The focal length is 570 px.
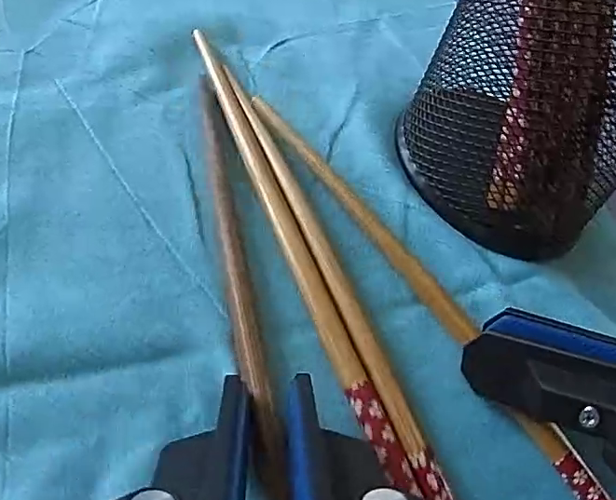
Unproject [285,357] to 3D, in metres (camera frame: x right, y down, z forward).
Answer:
(-0.005, 0.026, 0.141)

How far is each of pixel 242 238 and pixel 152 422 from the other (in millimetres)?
58

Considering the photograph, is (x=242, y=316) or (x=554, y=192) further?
(x=554, y=192)

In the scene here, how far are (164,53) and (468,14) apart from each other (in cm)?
10.8

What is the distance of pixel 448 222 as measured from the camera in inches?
7.34

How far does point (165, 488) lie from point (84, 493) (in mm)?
31

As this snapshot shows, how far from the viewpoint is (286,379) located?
5.40 inches

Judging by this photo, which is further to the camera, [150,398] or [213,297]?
[213,297]

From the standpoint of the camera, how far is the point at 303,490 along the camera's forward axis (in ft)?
0.29

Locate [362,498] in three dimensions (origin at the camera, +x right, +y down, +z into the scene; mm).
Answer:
(9, 39, 84)

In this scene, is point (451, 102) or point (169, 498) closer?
point (169, 498)

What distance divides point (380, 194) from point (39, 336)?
11.2 cm

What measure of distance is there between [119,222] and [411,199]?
9.3 centimetres

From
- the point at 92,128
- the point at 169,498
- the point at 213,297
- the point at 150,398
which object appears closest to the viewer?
the point at 169,498

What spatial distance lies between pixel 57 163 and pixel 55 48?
0.06 m

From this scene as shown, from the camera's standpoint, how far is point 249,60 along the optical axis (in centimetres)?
20.8

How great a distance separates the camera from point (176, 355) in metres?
0.13

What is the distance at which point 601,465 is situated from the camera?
0.474 ft

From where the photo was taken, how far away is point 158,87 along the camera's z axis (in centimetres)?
18.5

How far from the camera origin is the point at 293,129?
0.19 m

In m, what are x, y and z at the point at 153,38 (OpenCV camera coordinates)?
(-0.057, -0.080, 0.200)

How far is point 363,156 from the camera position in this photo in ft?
0.63

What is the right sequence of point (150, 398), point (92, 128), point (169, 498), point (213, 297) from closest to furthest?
point (169, 498)
point (150, 398)
point (213, 297)
point (92, 128)
